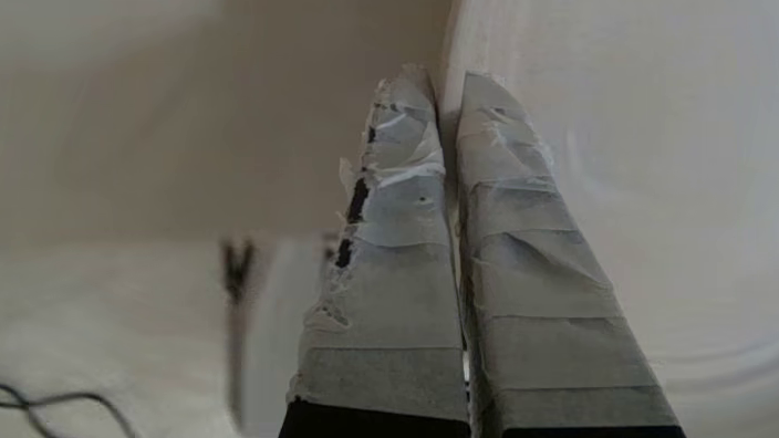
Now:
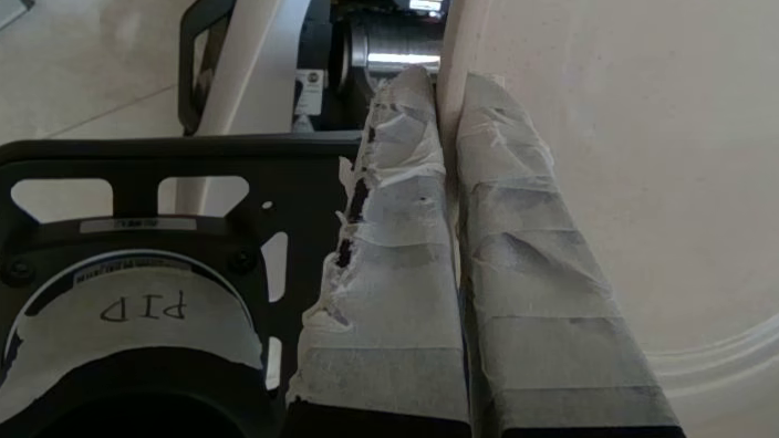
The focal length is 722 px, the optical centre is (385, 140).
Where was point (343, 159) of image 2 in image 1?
on the gripper
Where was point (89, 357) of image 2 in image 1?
out of view
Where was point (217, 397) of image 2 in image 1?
out of view
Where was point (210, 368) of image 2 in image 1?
out of view
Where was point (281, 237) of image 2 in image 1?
out of view
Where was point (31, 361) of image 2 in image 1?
out of view
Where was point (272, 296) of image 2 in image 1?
out of view
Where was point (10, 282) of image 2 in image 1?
out of view
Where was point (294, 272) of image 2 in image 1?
out of view
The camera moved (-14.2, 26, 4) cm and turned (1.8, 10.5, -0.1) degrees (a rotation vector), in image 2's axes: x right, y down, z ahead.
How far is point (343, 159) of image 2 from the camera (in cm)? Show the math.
Same point in image 1: it moves with the camera, so can't triangulate
Depth ≈ 29.0 cm
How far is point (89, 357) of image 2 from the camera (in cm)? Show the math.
Same point in image 1: out of view, so can't triangulate
Depth ≈ 19.5 cm
